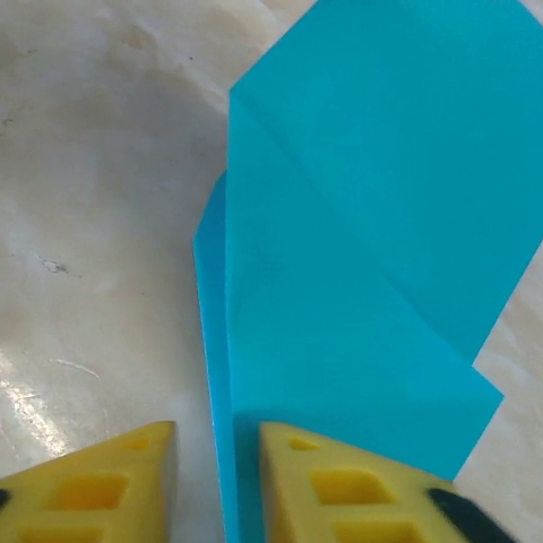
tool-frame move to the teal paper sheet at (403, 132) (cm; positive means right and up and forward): 5, 5, 6
